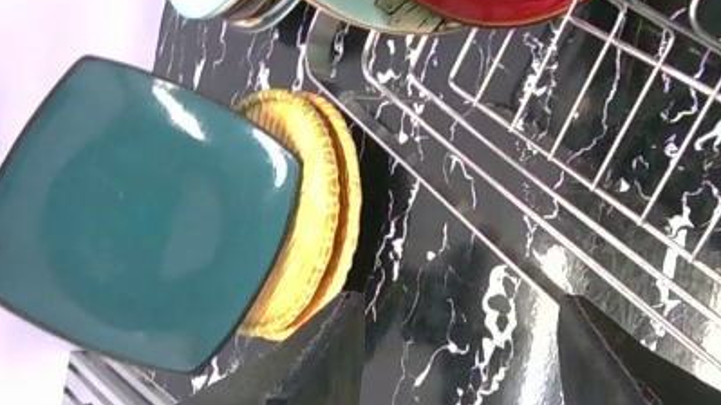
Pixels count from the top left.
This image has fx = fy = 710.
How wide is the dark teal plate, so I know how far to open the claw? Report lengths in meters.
~0.184 m

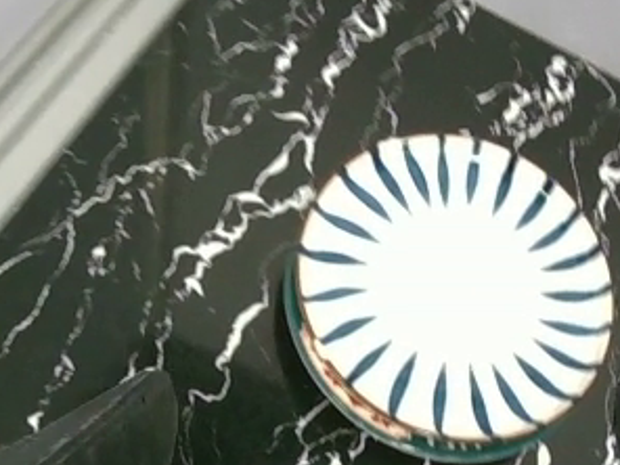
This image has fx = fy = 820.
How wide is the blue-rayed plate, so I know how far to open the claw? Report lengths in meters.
~0.199 m

